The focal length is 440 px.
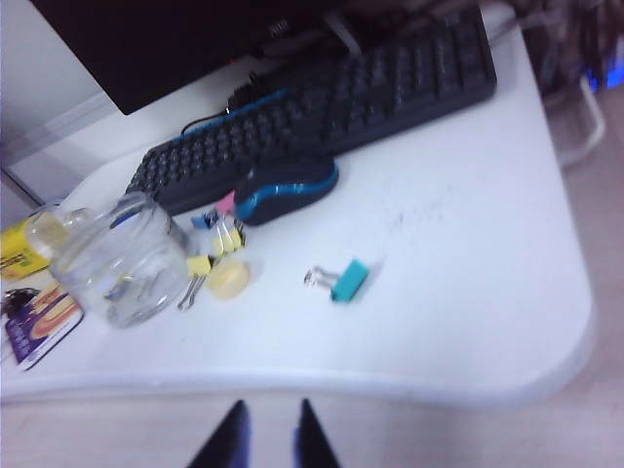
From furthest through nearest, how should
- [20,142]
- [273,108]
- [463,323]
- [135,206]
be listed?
[20,142] → [273,108] → [135,206] → [463,323]

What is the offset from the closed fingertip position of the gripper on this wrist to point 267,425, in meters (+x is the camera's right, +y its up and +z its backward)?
(-0.025, -0.094, -0.207)

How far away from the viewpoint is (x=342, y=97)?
43.3cm

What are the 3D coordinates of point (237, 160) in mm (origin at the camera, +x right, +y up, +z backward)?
(-82, 74, -456)

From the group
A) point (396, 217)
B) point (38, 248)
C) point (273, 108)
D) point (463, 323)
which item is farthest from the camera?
point (38, 248)

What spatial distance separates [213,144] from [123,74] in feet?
0.561

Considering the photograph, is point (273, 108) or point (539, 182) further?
point (273, 108)

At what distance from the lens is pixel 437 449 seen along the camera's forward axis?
240 mm

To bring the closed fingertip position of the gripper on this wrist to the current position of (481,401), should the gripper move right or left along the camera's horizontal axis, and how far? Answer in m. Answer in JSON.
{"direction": "right", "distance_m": 0.081}

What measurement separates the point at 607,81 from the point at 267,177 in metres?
0.301

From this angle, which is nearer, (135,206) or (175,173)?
(135,206)

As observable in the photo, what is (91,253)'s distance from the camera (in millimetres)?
349

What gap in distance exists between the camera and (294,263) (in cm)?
32.3

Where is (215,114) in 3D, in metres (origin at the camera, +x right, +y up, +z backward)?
(-0.158, 0.184, -0.691)

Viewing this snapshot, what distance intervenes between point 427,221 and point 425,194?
2.9 centimetres

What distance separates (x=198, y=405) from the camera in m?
0.348

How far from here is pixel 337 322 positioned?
26.2cm

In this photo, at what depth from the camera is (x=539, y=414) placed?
22.8 cm

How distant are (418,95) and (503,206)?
14.7 cm

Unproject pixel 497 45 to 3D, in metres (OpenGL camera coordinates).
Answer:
(0.165, 0.172, -0.408)

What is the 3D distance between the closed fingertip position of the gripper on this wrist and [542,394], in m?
0.144

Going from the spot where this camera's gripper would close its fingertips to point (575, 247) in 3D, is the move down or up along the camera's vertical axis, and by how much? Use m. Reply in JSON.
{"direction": "up", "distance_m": 0.030}

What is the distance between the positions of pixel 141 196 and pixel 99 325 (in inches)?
4.76

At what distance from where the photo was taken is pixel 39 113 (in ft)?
2.634

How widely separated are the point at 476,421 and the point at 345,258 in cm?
12.2

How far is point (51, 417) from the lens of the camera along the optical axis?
0.425 meters
